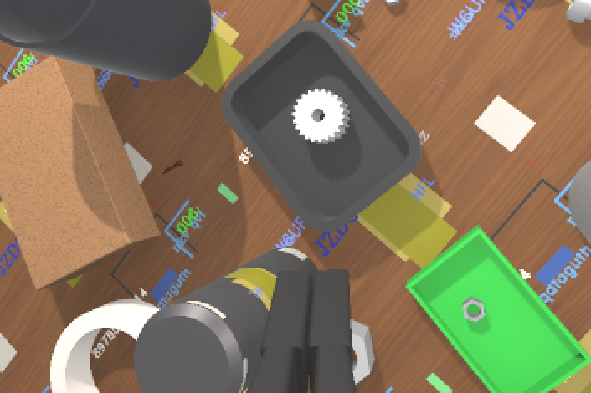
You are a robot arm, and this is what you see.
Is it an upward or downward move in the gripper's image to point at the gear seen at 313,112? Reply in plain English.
Direction: up.
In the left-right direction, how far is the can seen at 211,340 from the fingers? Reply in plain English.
4.7cm to the left, approximately.
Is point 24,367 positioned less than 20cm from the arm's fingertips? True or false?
false
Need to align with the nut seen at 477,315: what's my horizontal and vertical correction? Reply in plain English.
Move the gripper 9.7cm to the right and 10.5cm down.
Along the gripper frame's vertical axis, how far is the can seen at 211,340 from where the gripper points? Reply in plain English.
A correction of 5.0cm down.
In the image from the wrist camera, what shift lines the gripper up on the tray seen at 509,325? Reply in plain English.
11.7cm to the right and 11.1cm down should do it.
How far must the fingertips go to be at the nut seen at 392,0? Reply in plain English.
approx 22.5cm
